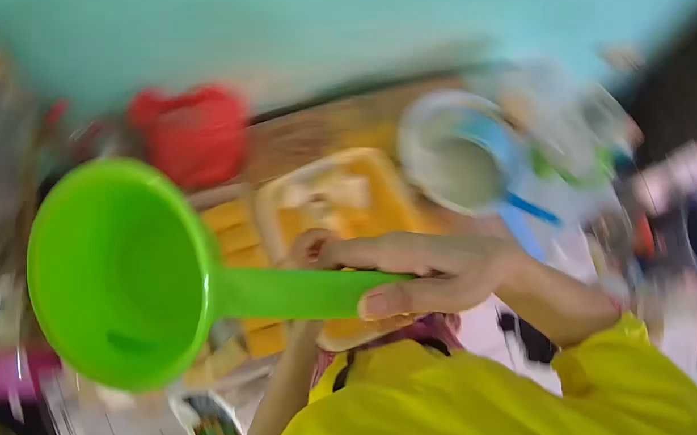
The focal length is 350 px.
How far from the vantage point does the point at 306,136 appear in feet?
2.45

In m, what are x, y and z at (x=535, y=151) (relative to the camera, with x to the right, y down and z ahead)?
(0.401, -0.139, 0.664)

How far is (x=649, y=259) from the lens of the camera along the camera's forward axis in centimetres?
117.5

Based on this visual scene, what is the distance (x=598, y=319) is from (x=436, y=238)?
0.21m

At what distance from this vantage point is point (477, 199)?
0.59 m

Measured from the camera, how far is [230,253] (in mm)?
634

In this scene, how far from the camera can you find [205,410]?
2.511 feet

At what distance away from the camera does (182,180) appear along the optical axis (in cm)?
62.2

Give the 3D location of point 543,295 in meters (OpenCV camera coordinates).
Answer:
(0.160, 0.066, 0.251)

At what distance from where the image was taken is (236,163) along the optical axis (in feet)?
2.26

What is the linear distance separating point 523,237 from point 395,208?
0.813 feet

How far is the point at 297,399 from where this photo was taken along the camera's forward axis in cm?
39.4

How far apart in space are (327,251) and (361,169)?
434 millimetres

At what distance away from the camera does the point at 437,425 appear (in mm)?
209

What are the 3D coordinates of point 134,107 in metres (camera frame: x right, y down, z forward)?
(-0.383, -0.190, 0.513)

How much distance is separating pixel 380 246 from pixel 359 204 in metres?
0.43
